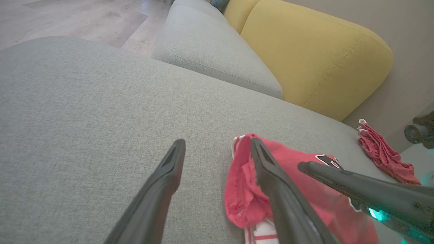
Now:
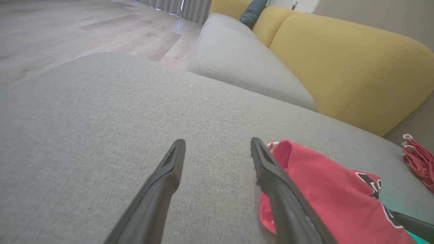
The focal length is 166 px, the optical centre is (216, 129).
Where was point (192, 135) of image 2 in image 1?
[155, 132]
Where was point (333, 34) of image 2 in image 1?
[300, 22]
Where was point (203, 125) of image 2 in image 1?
[168, 120]
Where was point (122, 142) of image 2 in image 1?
[72, 144]
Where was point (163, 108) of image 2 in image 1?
[122, 102]
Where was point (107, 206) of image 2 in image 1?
[56, 220]
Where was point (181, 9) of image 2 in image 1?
out of view
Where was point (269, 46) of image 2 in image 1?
[240, 32]
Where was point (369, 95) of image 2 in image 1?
[331, 83]
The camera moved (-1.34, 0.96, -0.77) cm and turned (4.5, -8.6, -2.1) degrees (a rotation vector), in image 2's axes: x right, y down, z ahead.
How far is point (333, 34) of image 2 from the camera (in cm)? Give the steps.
Same point in image 1: (300, 22)
Lens distortion: small
With the camera's turn undone = (300, 22) rotated by (-4.5, 8.6, 2.1) degrees = (333, 34)
Shift in x = 333 − 333 = 0 px, too small to triangulate
Depth by eye ≈ 77.9 cm
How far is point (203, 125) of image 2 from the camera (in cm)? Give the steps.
Same point in image 1: (168, 120)
Lens distortion: small
With the camera's turn undone = (168, 120) rotated by (-4.5, 8.6, 2.1) degrees = (194, 132)
Shift in x = 194 − 203 = -9 px, too small to triangulate
Depth by eye ≈ 25.7 cm
